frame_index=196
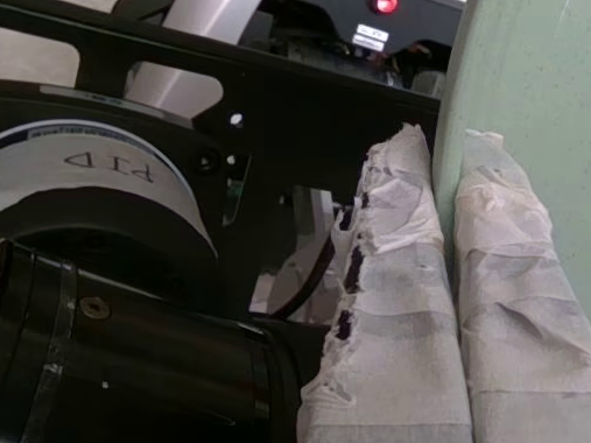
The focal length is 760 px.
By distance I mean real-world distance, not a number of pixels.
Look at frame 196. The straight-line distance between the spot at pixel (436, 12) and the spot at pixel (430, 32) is 2.6 cm.
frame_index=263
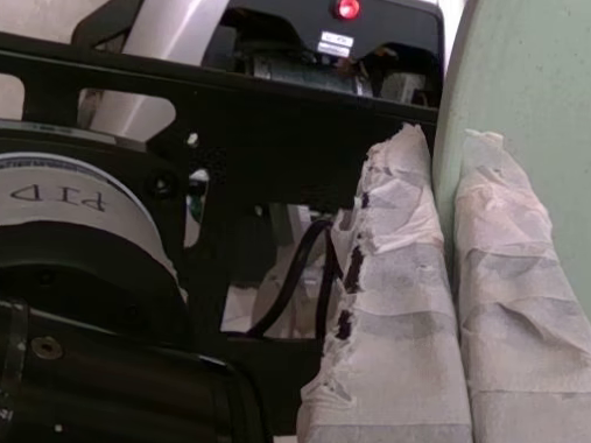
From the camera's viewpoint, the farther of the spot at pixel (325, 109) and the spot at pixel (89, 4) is the spot at pixel (89, 4).
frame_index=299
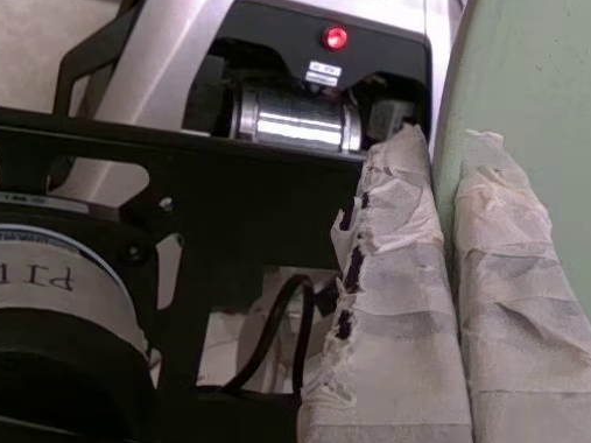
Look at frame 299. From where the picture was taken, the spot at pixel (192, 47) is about 83.8 cm away.
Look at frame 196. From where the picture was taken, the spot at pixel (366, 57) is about 95.3 cm away.
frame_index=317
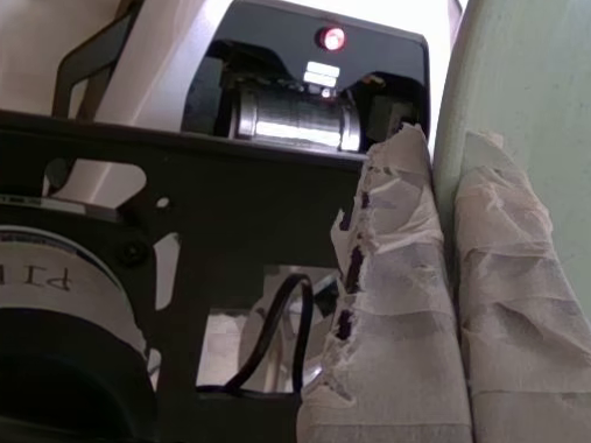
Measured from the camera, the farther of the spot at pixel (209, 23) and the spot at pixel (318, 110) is the spot at pixel (318, 110).
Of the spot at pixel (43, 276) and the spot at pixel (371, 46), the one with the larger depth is the spot at pixel (371, 46).
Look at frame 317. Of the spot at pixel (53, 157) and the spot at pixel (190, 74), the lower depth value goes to the spot at pixel (53, 157).
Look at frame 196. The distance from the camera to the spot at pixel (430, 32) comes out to 93.0 cm.
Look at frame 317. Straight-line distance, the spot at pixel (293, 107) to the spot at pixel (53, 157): 67.9 cm.
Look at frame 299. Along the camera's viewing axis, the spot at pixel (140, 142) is 29.4 cm out.
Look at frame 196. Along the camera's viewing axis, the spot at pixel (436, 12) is 91.5 cm out.
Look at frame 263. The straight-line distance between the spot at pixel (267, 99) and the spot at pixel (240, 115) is 1.2 cm.
